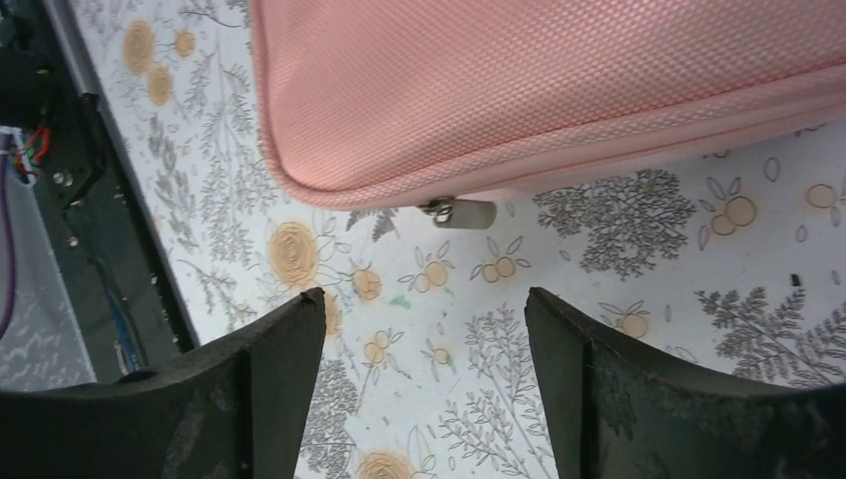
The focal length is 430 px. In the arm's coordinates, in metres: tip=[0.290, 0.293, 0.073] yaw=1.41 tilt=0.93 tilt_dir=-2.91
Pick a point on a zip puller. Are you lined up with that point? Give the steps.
Zip puller: at (456, 214)
Spot straight below the gripper: (490, 276)
Error right in the picture ≈ 0.013 m (measured parallel to the ground, though from here the point appears left of the landing spot)
Error up in the picture ≈ 0.028 m
Picture right, in the arm's axes = (cos(yaw), sin(yaw)) = (cos(1.41), sin(1.41)) = (0.160, 0.987)
Picture up, in the arm's axes = (-sin(yaw), cos(yaw)) = (-0.987, 0.160)
Move = error right × picture right + error up × picture up = 0.013 × (0.160, 0.987) + 0.028 × (-0.987, 0.160) = (-0.026, 0.017) m
Goal = tip + move = (0.290, 0.293) + (-0.026, 0.017) = (0.264, 0.310) m
Length of the move = √((-0.026)² + 0.017²) = 0.031 m
Lined up (within 0.02 m)? 0.031 ≥ 0.02, so no
